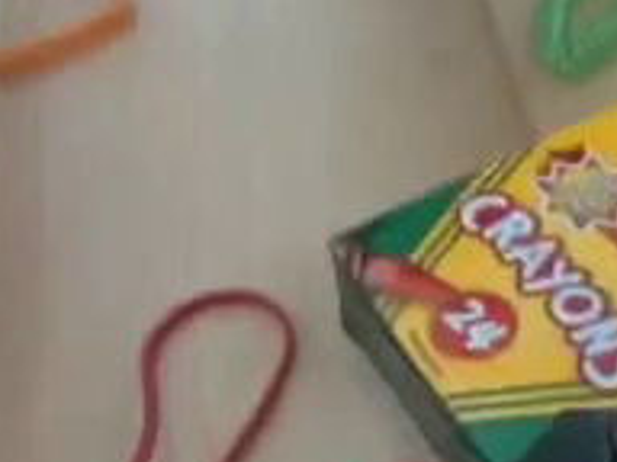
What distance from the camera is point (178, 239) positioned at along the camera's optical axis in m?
0.256

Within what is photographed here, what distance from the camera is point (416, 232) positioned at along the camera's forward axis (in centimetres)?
20.8

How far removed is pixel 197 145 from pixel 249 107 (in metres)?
0.018

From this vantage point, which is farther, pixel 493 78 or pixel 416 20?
pixel 416 20

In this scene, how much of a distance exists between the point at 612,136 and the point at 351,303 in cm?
6.6

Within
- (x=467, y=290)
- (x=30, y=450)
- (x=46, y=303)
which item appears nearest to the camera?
(x=467, y=290)

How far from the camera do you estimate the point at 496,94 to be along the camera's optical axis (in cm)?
27.3

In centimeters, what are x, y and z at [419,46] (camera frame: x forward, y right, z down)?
(29.2, 3.2, -5.1)

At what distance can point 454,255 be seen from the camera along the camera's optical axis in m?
0.202

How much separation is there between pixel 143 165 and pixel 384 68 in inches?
2.68

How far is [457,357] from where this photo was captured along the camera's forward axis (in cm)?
18.5

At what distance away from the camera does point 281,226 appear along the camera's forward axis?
25.3 centimetres

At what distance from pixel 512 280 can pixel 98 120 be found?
138 millimetres

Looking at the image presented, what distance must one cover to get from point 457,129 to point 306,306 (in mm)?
65

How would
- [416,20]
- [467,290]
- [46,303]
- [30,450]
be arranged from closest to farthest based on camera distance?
[467,290] < [30,450] < [46,303] < [416,20]

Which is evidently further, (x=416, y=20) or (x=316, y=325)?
(x=416, y=20)

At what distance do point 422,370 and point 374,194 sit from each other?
78 mm

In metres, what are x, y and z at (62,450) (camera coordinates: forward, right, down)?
(0.221, -0.048, 0.045)

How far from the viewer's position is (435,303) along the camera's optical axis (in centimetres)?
19.5

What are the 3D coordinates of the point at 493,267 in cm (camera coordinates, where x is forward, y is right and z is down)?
(19.8, 3.6, 0.7)

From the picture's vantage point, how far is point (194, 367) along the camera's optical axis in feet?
0.753

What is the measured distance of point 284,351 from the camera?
228 mm

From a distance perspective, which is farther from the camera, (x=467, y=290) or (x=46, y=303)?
(x=46, y=303)
